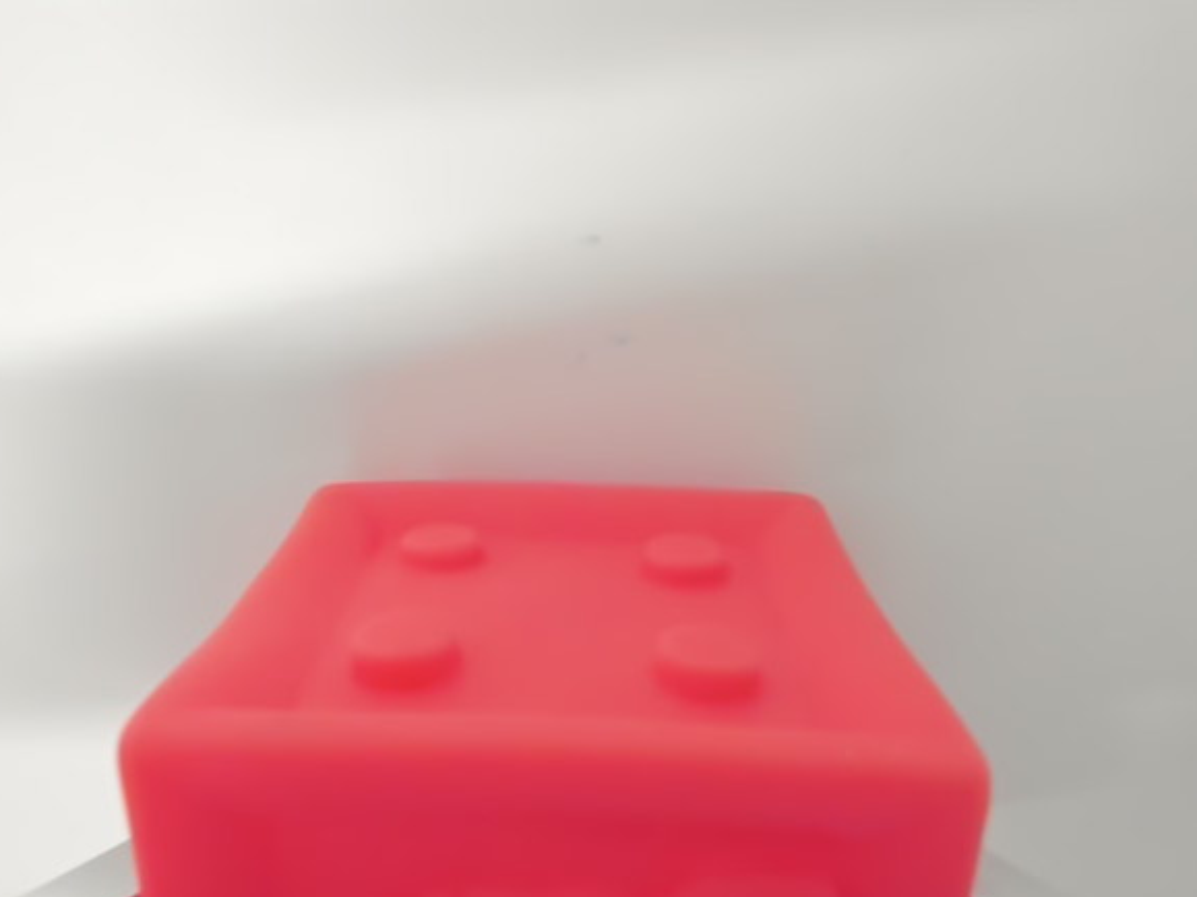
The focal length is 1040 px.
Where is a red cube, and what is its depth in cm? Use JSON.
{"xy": [511, 738], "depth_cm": 6.8}
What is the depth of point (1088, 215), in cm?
11.1
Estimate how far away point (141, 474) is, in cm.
12.0
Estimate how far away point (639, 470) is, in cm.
11.9
